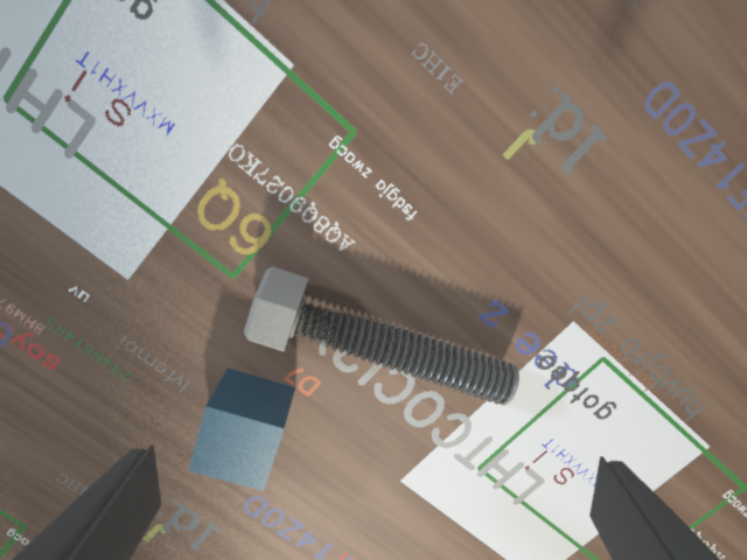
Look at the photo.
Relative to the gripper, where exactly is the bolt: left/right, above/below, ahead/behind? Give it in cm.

0.2 left, then 0.7 up, then 6.1 forward

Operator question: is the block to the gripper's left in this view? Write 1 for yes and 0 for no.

1

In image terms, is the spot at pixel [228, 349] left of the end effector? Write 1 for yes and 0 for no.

1

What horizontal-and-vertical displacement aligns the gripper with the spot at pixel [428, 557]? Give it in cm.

2.3 right, then 10.6 down

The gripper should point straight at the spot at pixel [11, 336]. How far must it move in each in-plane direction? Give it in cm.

13.8 left, then 0.1 up

